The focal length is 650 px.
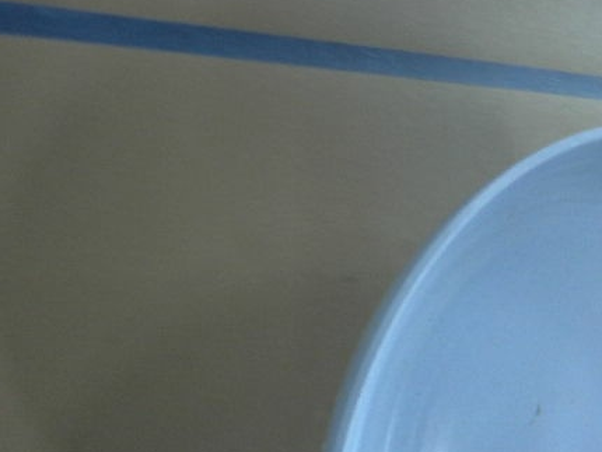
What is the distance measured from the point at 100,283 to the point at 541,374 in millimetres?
141

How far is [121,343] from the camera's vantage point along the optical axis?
0.680ft

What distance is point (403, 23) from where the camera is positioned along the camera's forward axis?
237 millimetres

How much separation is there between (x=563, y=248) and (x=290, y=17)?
116 mm

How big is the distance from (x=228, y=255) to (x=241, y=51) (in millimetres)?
68

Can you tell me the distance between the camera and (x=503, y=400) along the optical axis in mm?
206

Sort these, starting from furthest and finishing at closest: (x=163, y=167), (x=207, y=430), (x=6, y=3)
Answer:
(x=207, y=430)
(x=163, y=167)
(x=6, y=3)

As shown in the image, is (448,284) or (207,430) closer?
(448,284)

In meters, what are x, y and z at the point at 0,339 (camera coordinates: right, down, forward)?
(-0.088, 0.033, 0.190)

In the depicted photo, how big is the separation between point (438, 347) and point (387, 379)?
20 millimetres

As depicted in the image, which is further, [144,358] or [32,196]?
[144,358]

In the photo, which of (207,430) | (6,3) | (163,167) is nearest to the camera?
(6,3)

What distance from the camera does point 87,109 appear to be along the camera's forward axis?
0.626 feet

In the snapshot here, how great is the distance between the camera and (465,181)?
262 millimetres

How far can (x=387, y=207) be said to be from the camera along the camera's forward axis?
0.247m

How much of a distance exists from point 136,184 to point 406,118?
10.4cm

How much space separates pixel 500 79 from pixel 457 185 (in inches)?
1.83

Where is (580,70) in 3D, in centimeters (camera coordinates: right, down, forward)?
(12.0, -6.7, 28.3)

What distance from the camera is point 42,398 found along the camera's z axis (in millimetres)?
198

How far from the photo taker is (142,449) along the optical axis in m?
0.216

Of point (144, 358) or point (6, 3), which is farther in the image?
point (144, 358)

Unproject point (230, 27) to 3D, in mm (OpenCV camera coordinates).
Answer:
(-23, -64, 207)

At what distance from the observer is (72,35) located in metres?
0.185
